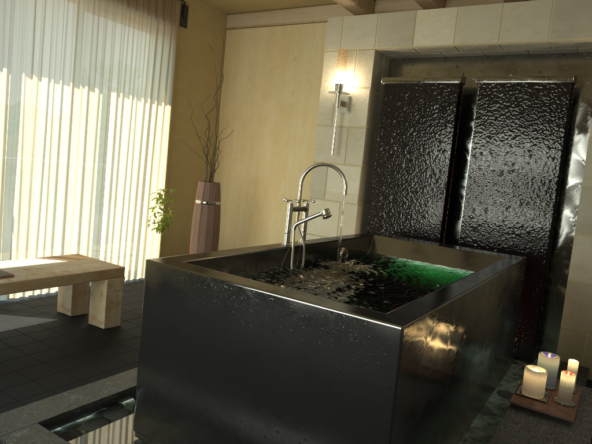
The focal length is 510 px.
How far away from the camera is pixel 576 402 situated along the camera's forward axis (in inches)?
91.5

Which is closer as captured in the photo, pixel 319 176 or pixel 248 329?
pixel 248 329

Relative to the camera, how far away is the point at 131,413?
89.4 inches

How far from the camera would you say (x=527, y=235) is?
3.48 metres

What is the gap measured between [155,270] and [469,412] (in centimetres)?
157

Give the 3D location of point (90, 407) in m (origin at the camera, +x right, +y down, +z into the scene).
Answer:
(-0.90, 0.85, 2.25)

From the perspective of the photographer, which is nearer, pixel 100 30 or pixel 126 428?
pixel 126 428

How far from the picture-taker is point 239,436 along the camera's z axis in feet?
5.81

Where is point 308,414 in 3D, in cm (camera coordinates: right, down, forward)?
(4, 63, 162)

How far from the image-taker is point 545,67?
3.66 meters

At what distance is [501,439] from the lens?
1984 mm

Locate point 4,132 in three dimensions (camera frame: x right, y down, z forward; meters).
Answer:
(-2.00, -0.56, 3.52)

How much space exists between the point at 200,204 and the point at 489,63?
2526 mm

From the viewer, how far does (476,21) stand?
11.9ft

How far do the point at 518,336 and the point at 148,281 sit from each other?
8.74ft

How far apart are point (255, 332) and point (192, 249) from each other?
270 centimetres

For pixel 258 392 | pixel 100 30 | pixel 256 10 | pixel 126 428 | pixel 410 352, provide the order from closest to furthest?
pixel 410 352 → pixel 258 392 → pixel 126 428 → pixel 100 30 → pixel 256 10

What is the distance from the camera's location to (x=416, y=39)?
3855mm

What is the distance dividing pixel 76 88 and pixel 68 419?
263cm

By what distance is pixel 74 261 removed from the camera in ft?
11.3

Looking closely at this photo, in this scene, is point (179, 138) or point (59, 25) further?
point (179, 138)

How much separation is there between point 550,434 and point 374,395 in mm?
1049

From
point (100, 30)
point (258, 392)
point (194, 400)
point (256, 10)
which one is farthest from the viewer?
point (256, 10)
